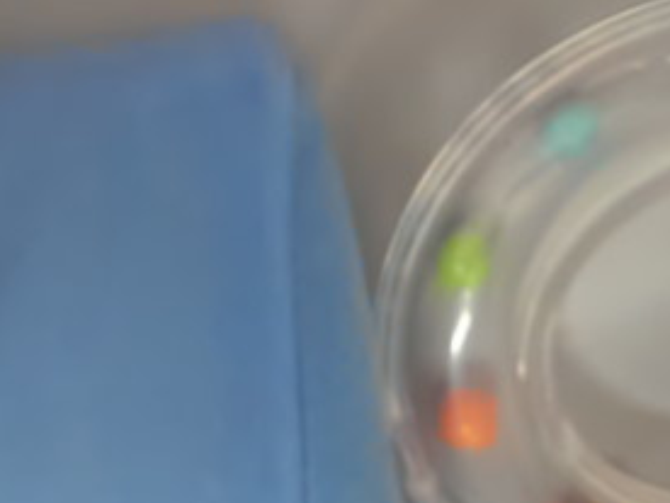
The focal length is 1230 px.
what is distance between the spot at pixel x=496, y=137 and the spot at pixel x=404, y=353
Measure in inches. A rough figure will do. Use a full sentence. The real-world distance between the spot at pixel x=496, y=137 and the spot at pixel x=404, y=353 is approximately 1 inch.
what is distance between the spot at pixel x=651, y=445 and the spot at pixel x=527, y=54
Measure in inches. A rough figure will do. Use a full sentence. The real-world distance between the spot at pixel x=651, y=445 and the spot at pixel x=527, y=54 is approximately 2 inches.
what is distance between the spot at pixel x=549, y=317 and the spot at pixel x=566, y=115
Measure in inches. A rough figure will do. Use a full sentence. The real-world distance between the spot at pixel x=549, y=317 and the spot at pixel x=566, y=115 is approximately 1 inch.
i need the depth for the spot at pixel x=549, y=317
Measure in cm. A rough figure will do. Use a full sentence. The distance from the camera to the spot at pixel x=549, y=317 is 16 centimetres.
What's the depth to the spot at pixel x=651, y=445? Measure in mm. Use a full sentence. The camera is separated from the spot at pixel x=651, y=445 by 161 millimetres.
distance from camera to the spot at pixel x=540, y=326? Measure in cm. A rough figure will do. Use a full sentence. The range from the camera to the spot at pixel x=540, y=326 is 16 centimetres.
